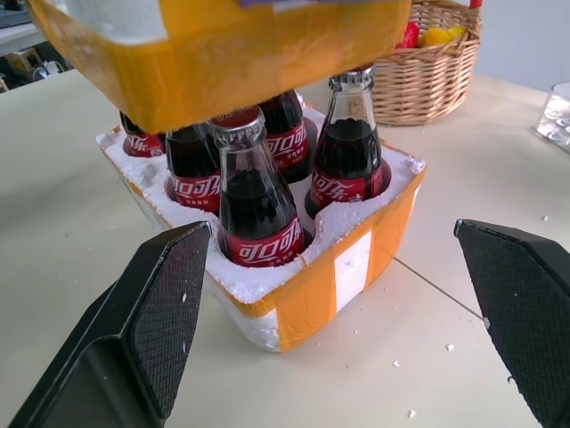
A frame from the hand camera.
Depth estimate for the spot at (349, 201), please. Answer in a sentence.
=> It's 24.6 centimeters away.
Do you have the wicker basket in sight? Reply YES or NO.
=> YES
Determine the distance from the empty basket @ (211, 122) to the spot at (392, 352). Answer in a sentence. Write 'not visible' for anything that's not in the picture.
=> not visible
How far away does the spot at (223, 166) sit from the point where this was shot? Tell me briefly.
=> 18.8 centimeters, roughly.
